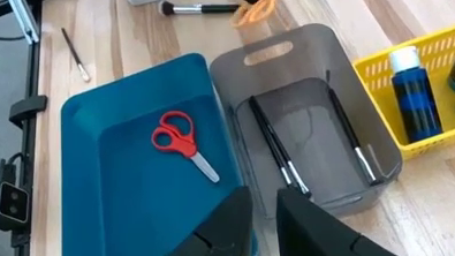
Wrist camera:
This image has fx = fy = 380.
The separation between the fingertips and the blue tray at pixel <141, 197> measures 35.9 cm.
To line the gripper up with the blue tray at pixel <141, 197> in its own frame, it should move 11.6 cm to the left and 16.7 cm down.
